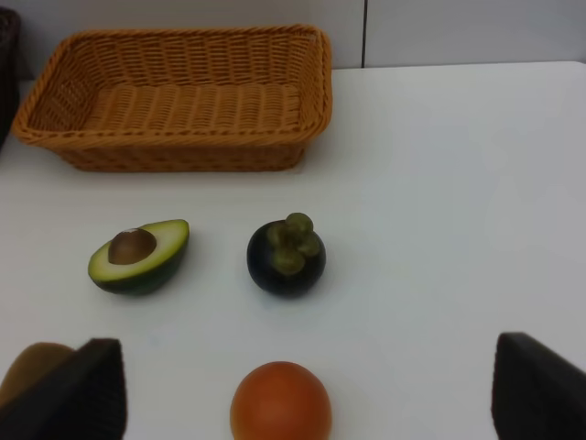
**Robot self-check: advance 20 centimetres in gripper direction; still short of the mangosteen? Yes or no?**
Yes.

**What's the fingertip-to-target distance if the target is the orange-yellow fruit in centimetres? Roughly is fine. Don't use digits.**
Twenty-three centimetres.

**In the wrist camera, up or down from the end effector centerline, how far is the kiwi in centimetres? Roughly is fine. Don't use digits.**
Down by fifteen centimetres.

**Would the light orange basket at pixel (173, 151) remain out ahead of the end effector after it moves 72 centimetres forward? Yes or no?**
No.

